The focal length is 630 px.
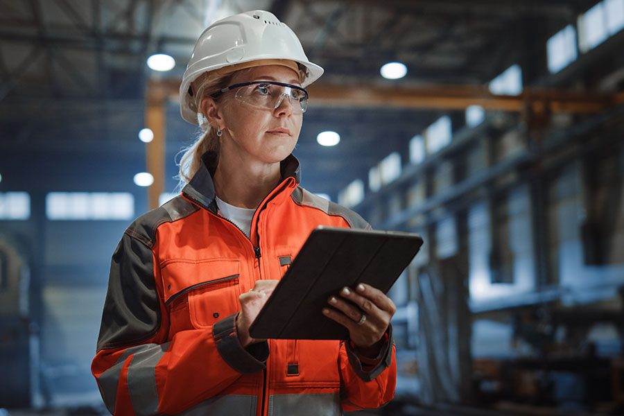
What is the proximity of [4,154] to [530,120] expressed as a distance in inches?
575

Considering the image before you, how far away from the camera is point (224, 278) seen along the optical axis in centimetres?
155

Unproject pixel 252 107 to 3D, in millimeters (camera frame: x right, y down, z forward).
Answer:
(-158, -266, 1669)

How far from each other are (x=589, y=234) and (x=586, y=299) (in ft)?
4.74

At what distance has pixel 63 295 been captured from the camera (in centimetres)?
1928

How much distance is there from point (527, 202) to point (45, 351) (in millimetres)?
14691

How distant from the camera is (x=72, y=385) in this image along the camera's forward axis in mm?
18250

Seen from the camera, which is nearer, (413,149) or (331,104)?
(331,104)

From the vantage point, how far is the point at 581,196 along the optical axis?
11.9m

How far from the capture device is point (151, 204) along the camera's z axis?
7.66 metres

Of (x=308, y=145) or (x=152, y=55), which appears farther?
(x=308, y=145)

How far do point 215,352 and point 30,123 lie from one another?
1818cm

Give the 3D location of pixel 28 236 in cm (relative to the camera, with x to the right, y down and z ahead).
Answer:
(-779, 77, 1741)

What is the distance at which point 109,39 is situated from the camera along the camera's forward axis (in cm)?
1412

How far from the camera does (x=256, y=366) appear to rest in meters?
1.42

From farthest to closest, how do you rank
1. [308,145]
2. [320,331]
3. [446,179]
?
[446,179] → [308,145] → [320,331]

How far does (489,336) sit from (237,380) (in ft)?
43.9

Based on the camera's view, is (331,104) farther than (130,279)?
Yes

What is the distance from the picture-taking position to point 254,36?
1.74m

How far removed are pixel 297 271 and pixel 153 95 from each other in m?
7.00

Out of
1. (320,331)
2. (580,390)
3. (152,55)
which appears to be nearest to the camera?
(320,331)

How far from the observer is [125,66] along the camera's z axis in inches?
632

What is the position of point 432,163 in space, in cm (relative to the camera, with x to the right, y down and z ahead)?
(329, -122, 1733)
